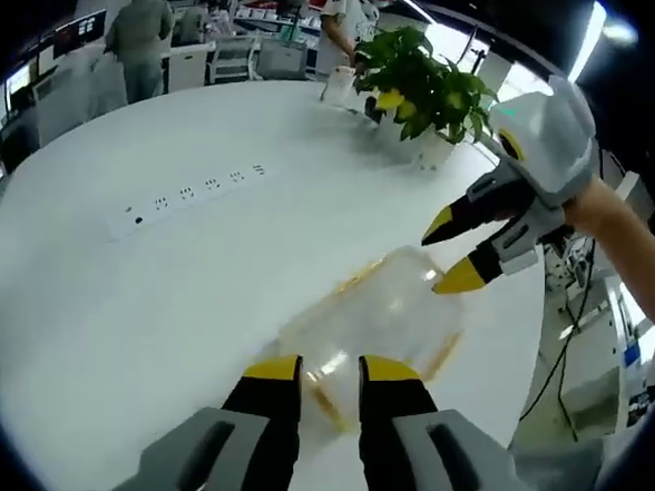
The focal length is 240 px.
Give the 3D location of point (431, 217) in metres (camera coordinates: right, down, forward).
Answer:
(0.201, -0.054, 0.424)

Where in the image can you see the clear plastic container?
(371,318)

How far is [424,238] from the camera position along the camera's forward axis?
0.755 ft

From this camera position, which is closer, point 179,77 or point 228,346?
point 228,346

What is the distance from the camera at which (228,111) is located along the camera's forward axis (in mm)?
494

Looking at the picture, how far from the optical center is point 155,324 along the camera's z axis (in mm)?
179

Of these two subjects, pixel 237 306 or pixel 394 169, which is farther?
pixel 394 169

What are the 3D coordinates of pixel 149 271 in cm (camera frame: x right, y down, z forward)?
(-20.0, 2.8, 20.9)

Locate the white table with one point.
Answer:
[113,305]

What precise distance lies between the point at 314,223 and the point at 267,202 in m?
0.074

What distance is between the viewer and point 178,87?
1779 mm

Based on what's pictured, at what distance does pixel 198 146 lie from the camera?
1.217 feet

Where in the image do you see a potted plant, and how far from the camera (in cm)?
(422, 80), 35.9 cm

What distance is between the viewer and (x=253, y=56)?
6.280 ft

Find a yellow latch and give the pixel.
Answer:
[325, 400]

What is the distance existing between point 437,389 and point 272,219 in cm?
29.8

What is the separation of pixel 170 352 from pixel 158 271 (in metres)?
0.094

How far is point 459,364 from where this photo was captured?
0.793 ft

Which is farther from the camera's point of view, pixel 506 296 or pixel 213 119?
pixel 213 119

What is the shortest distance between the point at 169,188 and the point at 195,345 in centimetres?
23.6

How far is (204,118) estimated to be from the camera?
44.7cm
